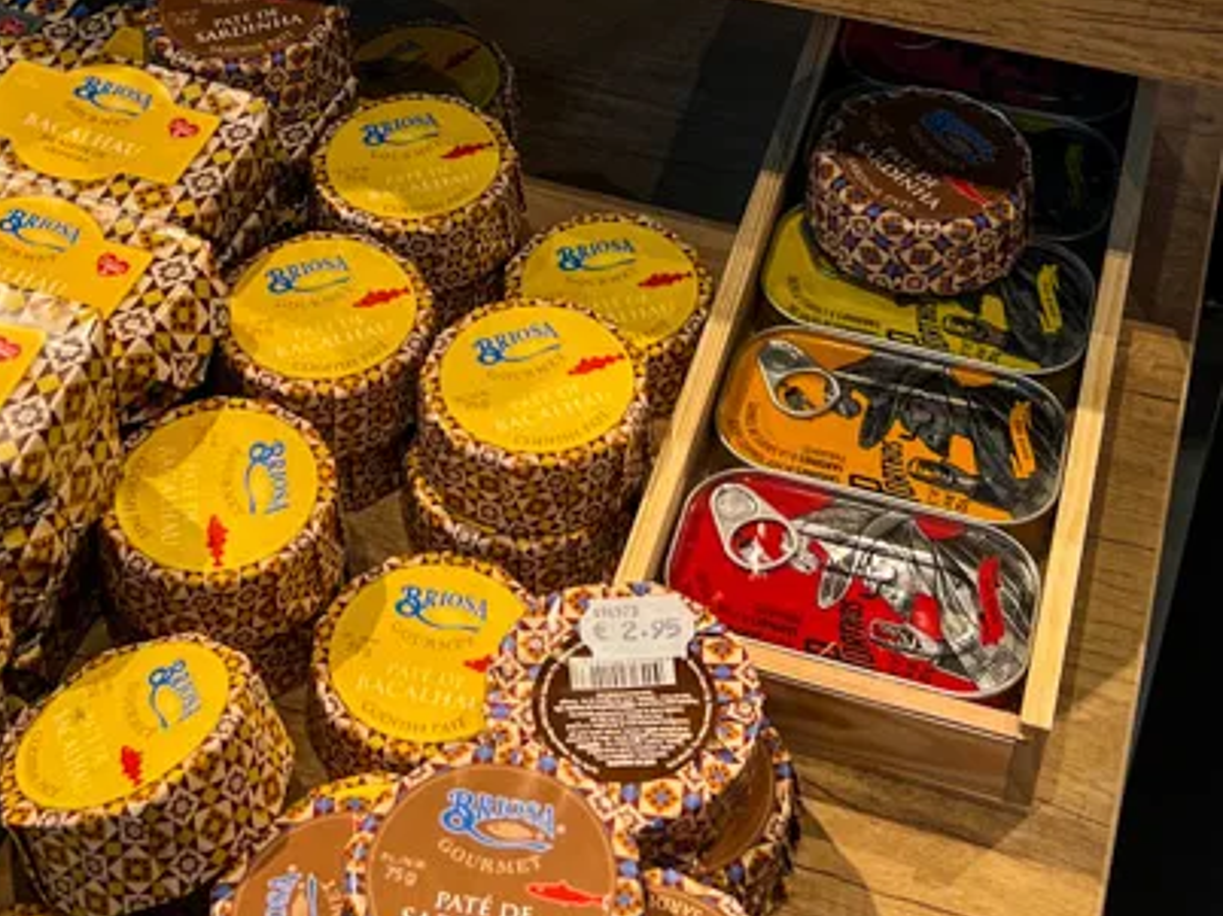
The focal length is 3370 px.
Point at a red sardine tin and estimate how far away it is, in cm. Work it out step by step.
Location: (859, 582)
Opposite edges: (676, 531), (1032, 631)
Apparent span = √((1032 - 676)² + (631 - 531)²) = 370 px
Actual span ≈ 10.2 cm
Distance = focal length · actual span / apparent span = 3370 · 10.2 / 370 = 92.9 cm
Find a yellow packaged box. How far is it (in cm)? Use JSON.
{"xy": [114, 138], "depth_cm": 99.5}
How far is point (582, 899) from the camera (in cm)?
79.3
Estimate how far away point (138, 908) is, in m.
0.864
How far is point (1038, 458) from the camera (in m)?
0.965
